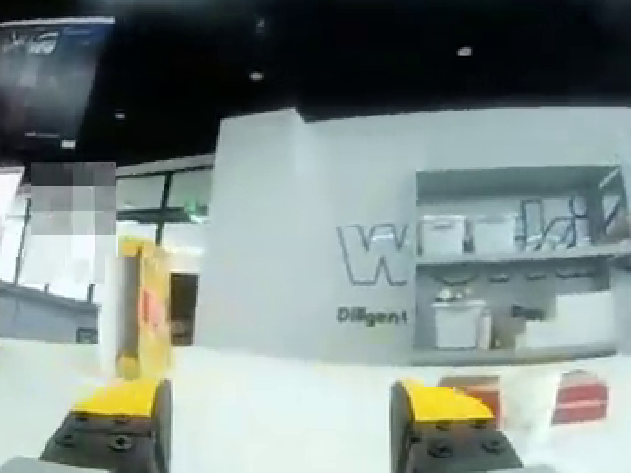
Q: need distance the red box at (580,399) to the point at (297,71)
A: approx. 288cm
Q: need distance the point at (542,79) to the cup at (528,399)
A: approx. 310cm
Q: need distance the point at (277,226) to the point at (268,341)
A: approx. 91cm
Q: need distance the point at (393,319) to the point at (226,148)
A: approx. 202cm
